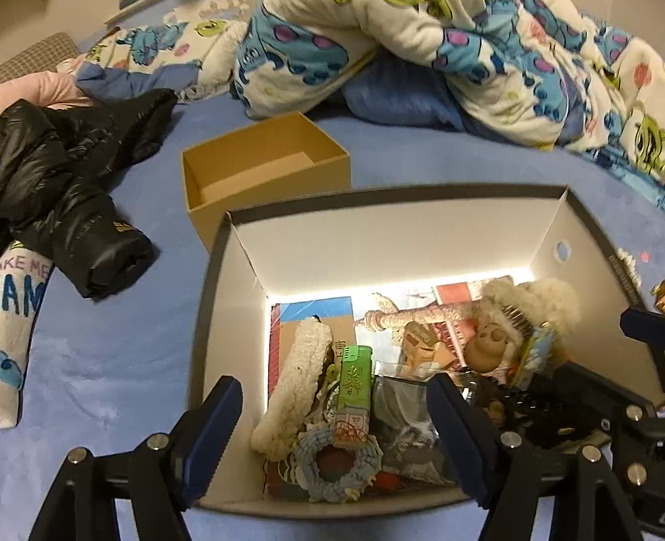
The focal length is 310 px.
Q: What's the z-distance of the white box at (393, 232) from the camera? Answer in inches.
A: Maybe 9.9 inches.
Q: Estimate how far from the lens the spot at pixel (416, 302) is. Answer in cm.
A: About 28.5 centimetres.
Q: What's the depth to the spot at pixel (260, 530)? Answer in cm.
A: 16.9 centimetres, roughly.
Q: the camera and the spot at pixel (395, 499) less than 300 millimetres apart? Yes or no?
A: yes
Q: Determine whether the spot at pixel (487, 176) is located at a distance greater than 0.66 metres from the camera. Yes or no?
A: no
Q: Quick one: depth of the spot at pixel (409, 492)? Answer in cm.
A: It's about 16.2 centimetres away.
